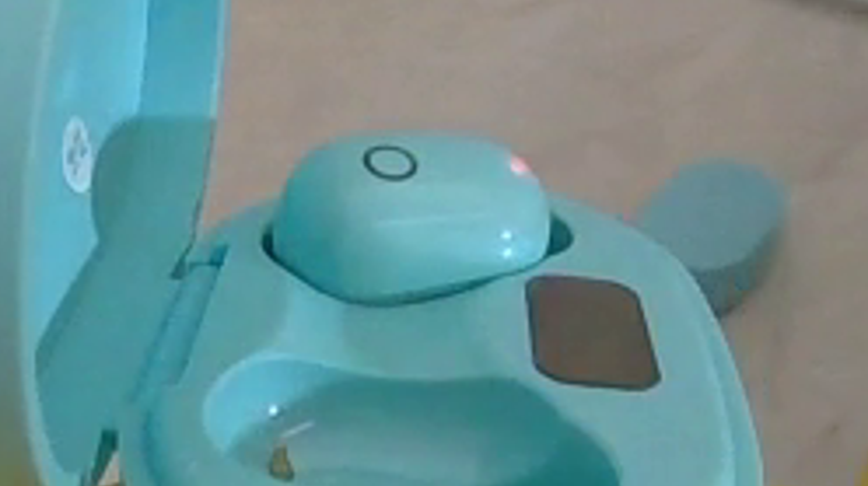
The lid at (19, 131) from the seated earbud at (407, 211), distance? 4.1 centimetres.
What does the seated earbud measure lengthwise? 2.1 centimetres.
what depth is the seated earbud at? 9.7 centimetres.
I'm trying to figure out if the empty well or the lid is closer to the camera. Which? The lid.
